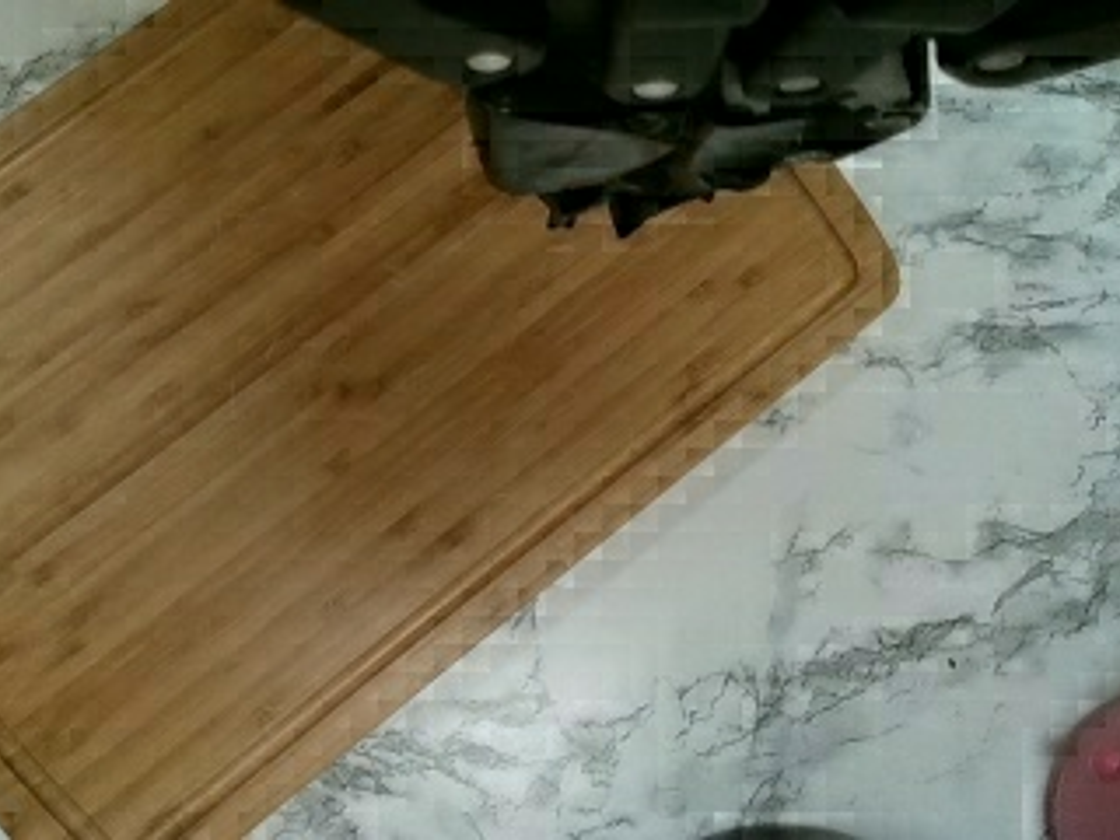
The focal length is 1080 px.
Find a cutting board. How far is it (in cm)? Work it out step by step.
Position in the image: (316, 456)
Edge pixels: (73, 70), (508, 613)
Apparent span = √((508 − 73)² + (613 − 70)²) = 696 px
True span ≈ 29.1 cm
Distance = focal length × true span ÷ apparent span = 1080 × 29.1 ÷ 696 = 45.2 cm
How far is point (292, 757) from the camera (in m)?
0.407
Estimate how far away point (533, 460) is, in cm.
41.9
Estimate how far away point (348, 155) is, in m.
0.450
